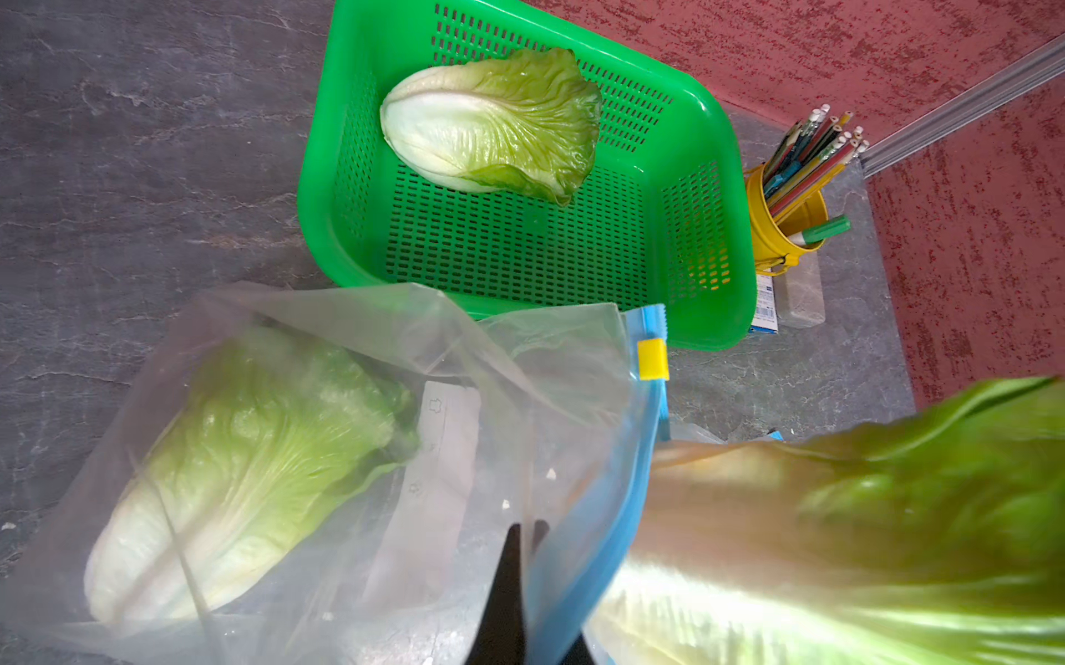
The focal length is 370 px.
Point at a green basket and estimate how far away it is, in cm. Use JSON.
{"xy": [649, 239], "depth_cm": 44.0}
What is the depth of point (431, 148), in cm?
30.7
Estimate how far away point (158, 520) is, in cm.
19.3
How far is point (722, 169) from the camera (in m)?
0.381
